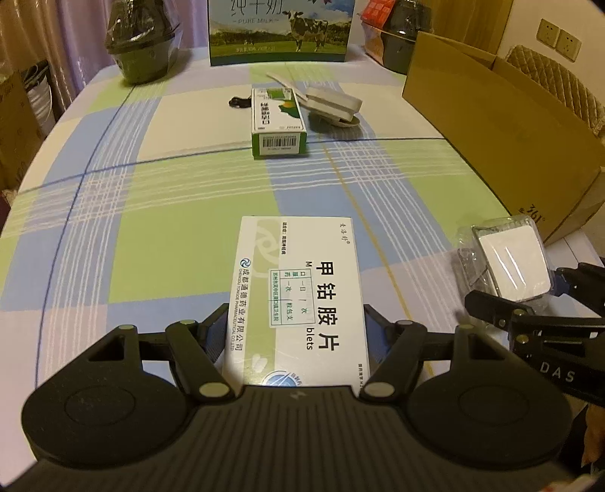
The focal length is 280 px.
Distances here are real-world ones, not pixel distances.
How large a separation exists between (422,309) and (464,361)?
140 mm

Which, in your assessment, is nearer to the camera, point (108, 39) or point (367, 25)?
point (108, 39)

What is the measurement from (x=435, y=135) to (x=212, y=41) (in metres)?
0.413

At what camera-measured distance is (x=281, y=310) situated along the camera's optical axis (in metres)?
0.139

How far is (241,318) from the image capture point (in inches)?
5.33

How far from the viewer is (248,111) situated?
0.343m

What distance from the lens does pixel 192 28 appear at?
99.6cm

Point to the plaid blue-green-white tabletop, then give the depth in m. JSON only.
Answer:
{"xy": [170, 197], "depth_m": 0.244}

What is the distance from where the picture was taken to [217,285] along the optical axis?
19.6 cm

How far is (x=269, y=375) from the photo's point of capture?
119mm

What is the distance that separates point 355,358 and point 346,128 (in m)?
0.293

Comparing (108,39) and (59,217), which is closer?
(59,217)

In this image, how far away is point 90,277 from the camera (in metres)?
0.187

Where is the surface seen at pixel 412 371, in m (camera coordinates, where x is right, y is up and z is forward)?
(0.032, -0.036, 0.069)

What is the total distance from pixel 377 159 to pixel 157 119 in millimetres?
292

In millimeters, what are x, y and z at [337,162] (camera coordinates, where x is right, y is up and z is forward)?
(41, 85, 292)

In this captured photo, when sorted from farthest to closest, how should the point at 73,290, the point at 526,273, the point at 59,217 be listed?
the point at 59,217, the point at 73,290, the point at 526,273

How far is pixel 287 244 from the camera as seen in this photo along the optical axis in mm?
162
